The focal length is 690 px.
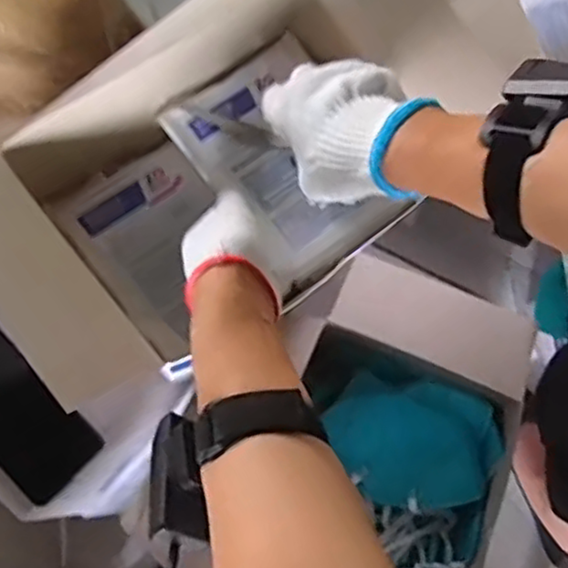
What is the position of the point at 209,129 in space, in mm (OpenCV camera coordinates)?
(-61, -127, 565)

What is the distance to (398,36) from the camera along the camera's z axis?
1.717 ft

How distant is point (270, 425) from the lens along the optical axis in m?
0.333

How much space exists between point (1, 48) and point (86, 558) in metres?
0.677

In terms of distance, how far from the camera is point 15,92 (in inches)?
23.20

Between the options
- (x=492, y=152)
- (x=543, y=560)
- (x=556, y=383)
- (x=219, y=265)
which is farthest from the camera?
(x=543, y=560)

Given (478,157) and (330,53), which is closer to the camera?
(478,157)

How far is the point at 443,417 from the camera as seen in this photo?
66.8 centimetres

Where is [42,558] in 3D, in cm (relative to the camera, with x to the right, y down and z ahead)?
(-33.1, 37.7, 96.8)

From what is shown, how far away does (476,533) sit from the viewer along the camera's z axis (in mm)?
620

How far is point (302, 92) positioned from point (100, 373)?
222 mm

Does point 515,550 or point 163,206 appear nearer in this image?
point 163,206

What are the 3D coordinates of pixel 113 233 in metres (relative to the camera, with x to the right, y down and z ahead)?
(-0.139, -0.042, 0.570)

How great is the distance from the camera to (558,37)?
2.718 ft

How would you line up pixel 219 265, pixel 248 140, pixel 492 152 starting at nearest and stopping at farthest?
pixel 492 152
pixel 219 265
pixel 248 140

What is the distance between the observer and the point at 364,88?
0.452 meters

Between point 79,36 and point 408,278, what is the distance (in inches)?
14.46

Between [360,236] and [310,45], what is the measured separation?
0.600 feet

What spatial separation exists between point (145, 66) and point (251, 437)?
0.340m

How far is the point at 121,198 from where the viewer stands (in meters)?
0.603

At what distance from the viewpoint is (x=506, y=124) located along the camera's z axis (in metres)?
0.355

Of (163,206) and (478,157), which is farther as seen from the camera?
(163,206)
